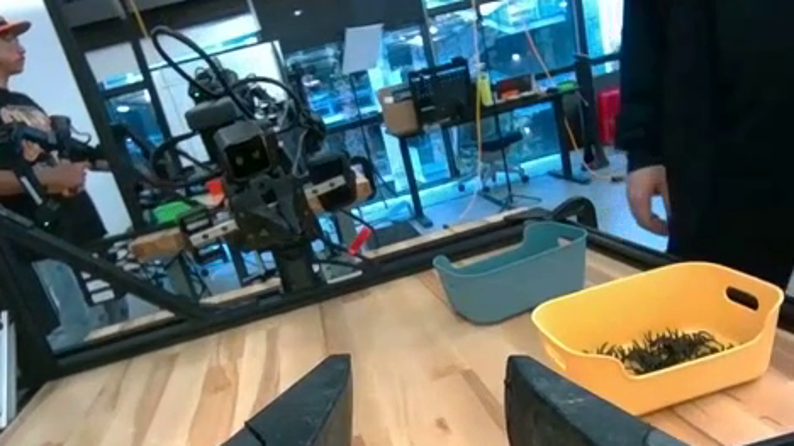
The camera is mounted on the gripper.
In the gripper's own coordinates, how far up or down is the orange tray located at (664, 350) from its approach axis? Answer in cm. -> 13.2 cm down
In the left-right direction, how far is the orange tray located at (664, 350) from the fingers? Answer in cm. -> 20.1 cm right
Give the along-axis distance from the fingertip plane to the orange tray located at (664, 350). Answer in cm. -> 28.9 cm
